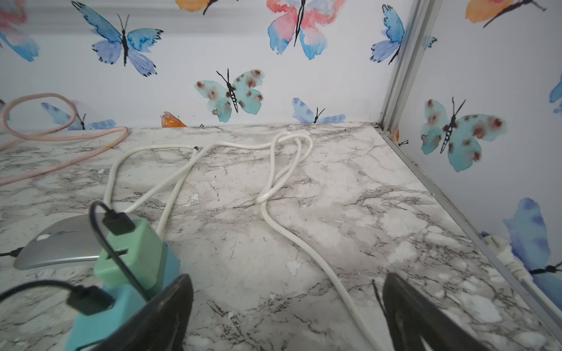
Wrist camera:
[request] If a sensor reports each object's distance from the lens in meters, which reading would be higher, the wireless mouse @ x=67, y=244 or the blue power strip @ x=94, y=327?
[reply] the wireless mouse
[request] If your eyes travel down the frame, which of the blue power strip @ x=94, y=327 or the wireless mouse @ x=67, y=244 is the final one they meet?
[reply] the blue power strip
